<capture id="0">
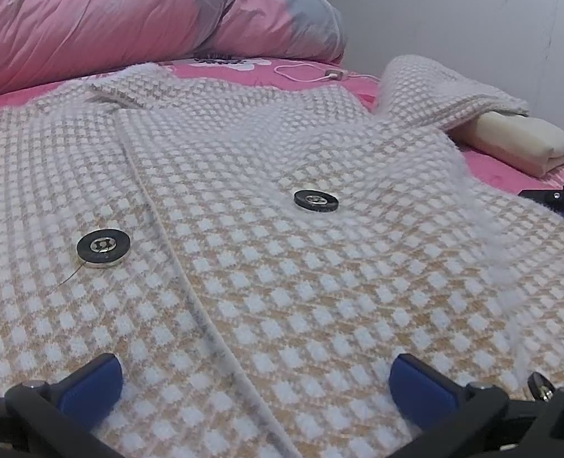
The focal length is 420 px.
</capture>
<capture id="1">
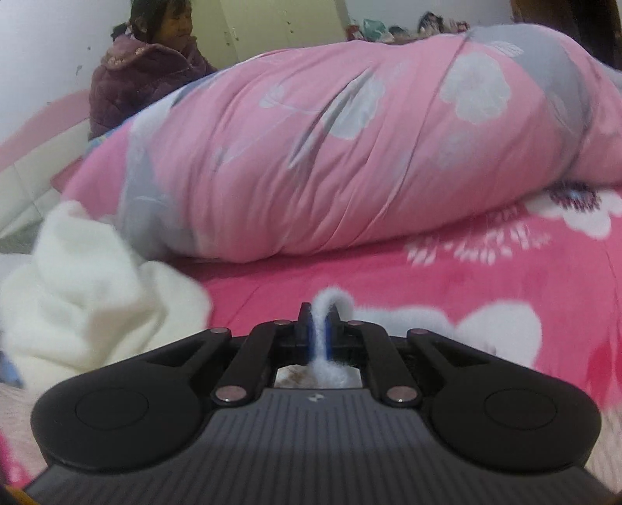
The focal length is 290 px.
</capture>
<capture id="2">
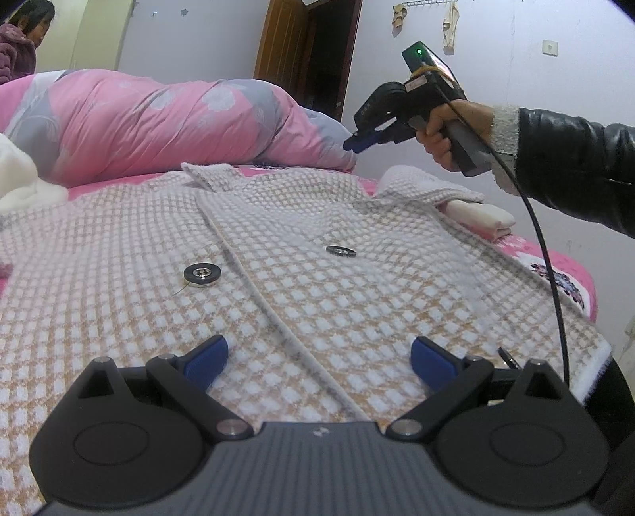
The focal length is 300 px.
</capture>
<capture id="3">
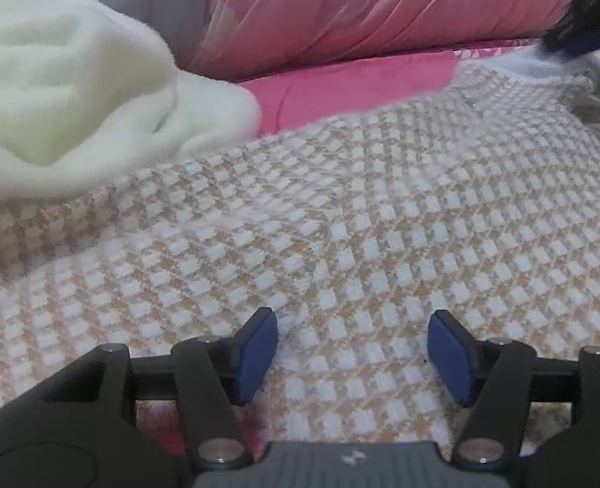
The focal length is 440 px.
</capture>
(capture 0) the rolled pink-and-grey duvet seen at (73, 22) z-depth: 53.8 cm.
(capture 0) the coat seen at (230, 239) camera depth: 20.8 cm.
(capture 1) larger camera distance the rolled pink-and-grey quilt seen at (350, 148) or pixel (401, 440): The rolled pink-and-grey quilt seen at (350, 148).
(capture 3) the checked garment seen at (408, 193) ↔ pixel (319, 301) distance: 7.9 cm.
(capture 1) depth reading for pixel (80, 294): 29.4 cm.
